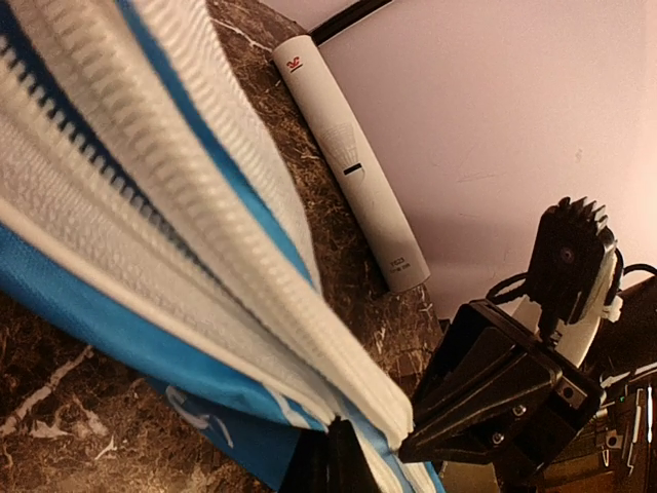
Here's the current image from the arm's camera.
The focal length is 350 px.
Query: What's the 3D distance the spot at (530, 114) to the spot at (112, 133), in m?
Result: 0.738 m
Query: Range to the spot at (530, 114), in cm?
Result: 58.1 cm
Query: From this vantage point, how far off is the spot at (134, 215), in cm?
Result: 6.4 cm
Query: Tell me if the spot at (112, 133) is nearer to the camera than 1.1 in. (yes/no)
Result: no
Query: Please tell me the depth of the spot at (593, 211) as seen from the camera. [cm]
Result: 11.6 cm
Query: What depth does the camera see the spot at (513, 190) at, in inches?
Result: 24.6 in
